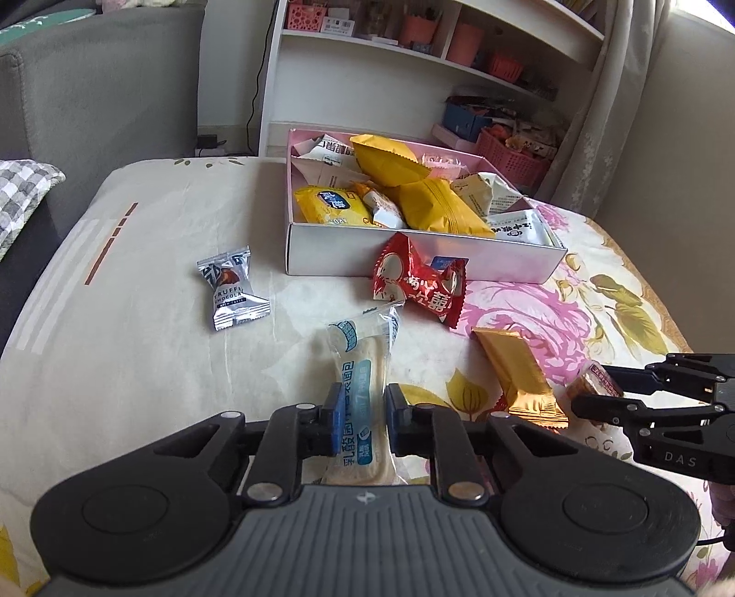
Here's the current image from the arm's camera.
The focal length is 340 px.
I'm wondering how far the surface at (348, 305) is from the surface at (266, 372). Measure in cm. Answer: 7.8 cm
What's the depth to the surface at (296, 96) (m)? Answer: 1.006 m
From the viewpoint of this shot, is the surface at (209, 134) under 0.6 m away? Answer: nope
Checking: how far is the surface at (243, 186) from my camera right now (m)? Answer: 0.317 m
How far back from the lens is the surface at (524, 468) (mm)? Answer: 64 mm
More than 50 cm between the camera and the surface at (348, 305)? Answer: nope
